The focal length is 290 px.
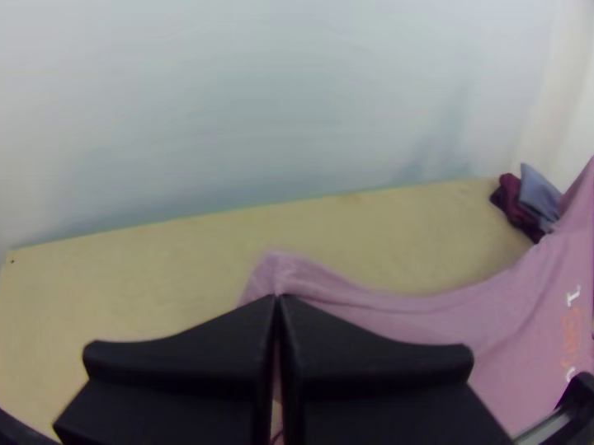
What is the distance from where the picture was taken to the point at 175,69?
0.939 ft

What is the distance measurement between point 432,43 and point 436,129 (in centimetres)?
20.0

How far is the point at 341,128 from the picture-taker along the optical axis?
1.478 ft

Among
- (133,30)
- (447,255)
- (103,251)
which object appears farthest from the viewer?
(447,255)

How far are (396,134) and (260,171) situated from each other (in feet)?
0.910

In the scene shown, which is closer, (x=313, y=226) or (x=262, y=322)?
(x=262, y=322)

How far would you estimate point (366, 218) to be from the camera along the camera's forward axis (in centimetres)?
45.2

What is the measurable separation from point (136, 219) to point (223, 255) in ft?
0.528

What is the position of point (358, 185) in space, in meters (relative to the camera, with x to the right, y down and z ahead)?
(0.122, -0.073, 0.553)

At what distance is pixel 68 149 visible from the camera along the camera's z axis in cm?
27.4

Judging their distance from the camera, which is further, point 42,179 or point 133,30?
point 42,179

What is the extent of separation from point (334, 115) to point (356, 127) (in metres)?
0.054

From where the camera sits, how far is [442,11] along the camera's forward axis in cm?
36.5

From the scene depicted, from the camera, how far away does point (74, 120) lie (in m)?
0.258

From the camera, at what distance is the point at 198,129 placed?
1.151 ft

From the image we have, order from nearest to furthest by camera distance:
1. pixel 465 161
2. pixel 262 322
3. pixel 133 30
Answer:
pixel 262 322 → pixel 133 30 → pixel 465 161

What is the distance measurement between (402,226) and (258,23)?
372mm

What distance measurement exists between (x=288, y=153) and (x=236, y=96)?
0.130m

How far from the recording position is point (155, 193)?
37.8 cm

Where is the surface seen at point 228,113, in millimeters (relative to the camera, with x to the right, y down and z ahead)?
(-90, -148, 356)

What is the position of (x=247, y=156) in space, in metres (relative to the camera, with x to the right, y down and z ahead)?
(-0.073, -0.098, 0.411)

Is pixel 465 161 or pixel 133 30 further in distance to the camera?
pixel 465 161

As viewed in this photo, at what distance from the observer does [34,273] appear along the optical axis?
0.269m
